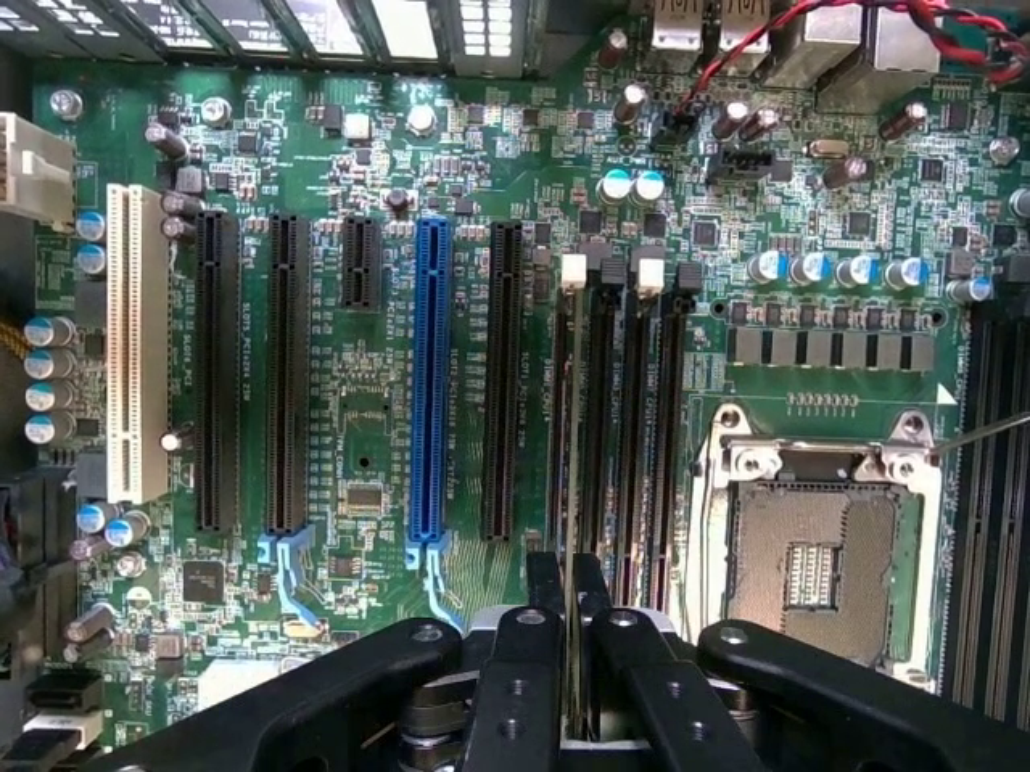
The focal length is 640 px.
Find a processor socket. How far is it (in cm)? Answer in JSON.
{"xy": [813, 555], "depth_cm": 19.0}
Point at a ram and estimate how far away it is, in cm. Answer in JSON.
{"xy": [573, 425], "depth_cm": 18.6}
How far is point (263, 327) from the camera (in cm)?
18.4
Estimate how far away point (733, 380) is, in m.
0.19
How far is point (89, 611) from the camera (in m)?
0.18
